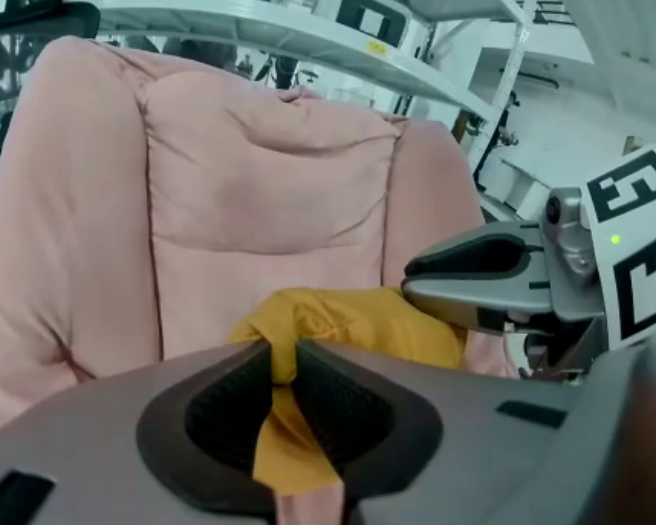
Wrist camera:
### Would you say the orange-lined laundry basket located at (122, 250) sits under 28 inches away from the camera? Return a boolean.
The camera can't see the orange-lined laundry basket from here.

### Point to the white metal shelf rack.
(253, 20)

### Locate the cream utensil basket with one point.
I don't see the cream utensil basket anywhere in the frame.

